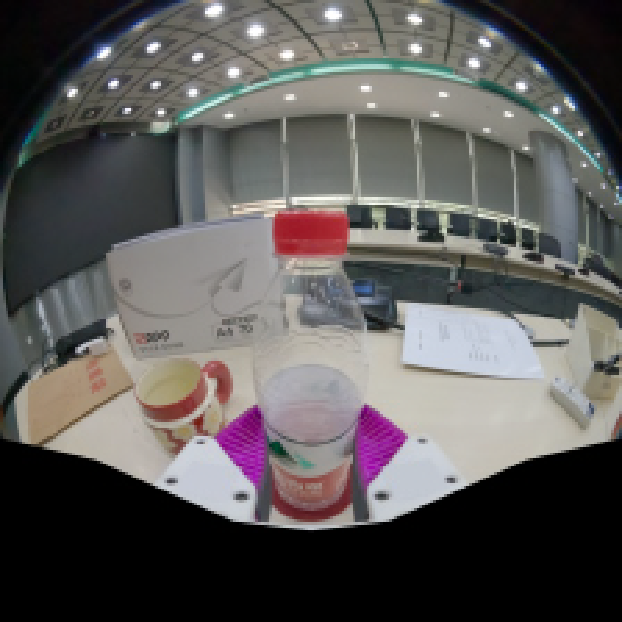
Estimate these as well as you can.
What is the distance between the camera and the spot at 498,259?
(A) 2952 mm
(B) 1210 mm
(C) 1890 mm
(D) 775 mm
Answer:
B
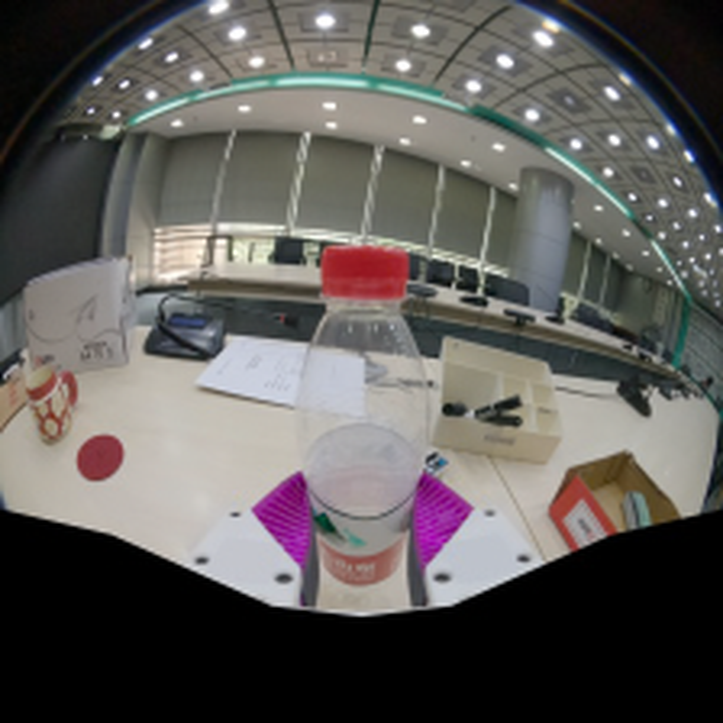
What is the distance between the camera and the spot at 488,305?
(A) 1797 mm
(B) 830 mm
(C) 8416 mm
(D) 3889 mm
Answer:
A
